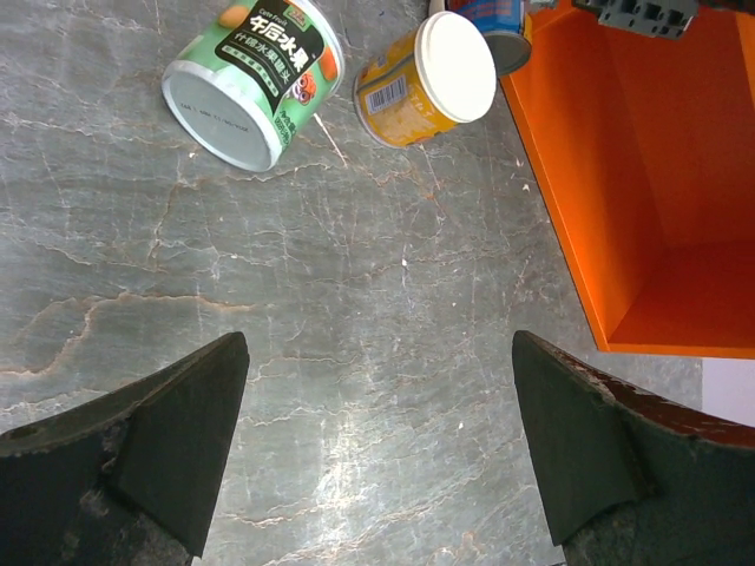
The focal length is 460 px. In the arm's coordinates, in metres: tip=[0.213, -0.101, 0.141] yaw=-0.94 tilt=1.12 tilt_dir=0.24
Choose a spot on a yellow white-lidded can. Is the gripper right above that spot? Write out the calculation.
Yellow white-lidded can: pixel (431, 85)
Going straight down, the gripper lands at: (227, 338)
Offset right in the picture ≈ 0.090 m
Offset up in the picture ≈ 0.146 m
Picture right, in the arm's axes = (cos(yaw), sin(yaw)) = (cos(-0.94), sin(-0.94)) = (0.590, -0.808)
Picture up, in the arm's axes = (-sin(yaw), cos(yaw)) = (0.808, 0.590)
Move = offset right * picture right + offset up * picture up = 0.090 * (0.590, -0.808) + 0.146 * (0.808, 0.590) = (0.171, 0.013) m
New position = tip + move = (0.213, -0.101) + (0.171, 0.013) = (0.384, -0.088) m
Distance to move = sqrt(0.171^2 + 0.013^2) = 0.171 m
Lined up (within 0.02 m)? 0.171 >= 0.02, so no
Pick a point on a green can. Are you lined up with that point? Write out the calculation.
Green can: pixel (248, 83)
Going straight down, the gripper lands at: (227, 338)
Offset right in the picture ≈ -0.019 m, ignoring height (the point only appears right of the landing spot because of the viewpoint)
Offset up in the picture ≈ 0.113 m
Picture right, in the arm's axes = (cos(yaw), sin(yaw)) = (cos(-0.94), sin(-0.94)) = (0.590, -0.808)
Picture up, in the arm's axes = (-sin(yaw), cos(yaw)) = (0.808, 0.590)
Move = offset right * picture right + offset up * picture up = -0.019 * (0.590, -0.808) + 0.113 * (0.808, 0.590) = (0.080, 0.082) m
New position = tip + move = (0.213, -0.101) + (0.080, 0.082) = (0.293, -0.019) m
Distance to move = sqrt(0.080^2 + 0.082^2) = 0.115 m
Lined up (within 0.02 m)? 0.115 >= 0.02, so no
